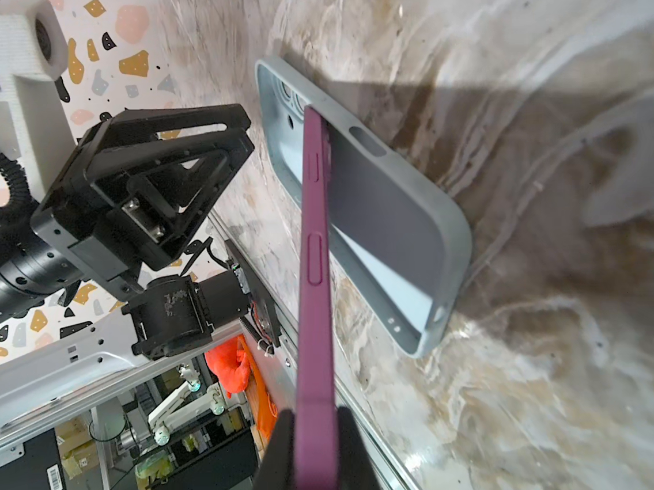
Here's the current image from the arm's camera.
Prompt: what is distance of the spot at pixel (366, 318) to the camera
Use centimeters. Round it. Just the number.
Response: 22

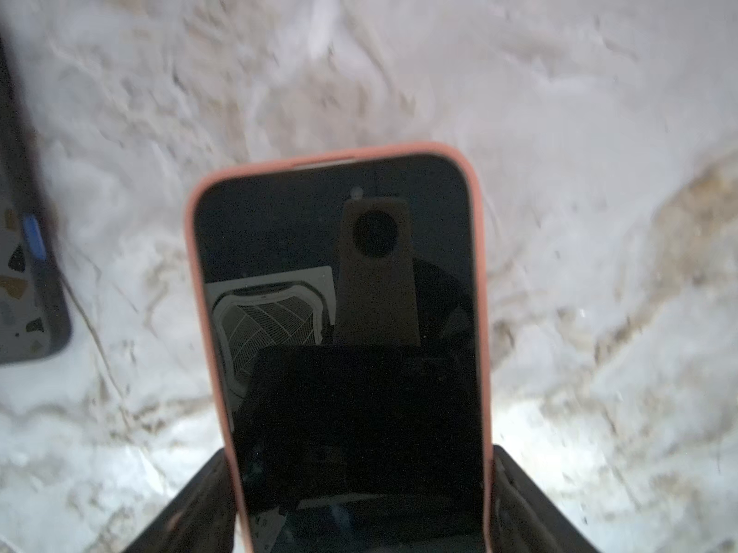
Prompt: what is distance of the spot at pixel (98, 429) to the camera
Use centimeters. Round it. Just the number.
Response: 15

